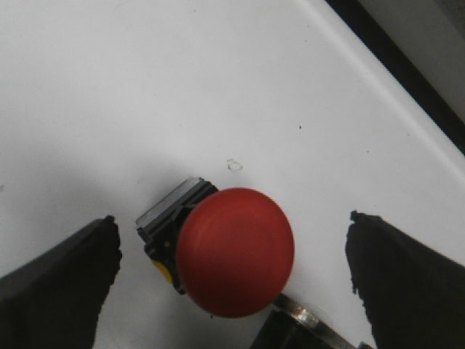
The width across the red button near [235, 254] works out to 4 cm.
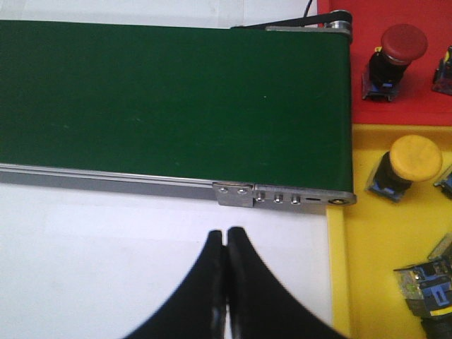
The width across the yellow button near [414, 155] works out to 4 cm.
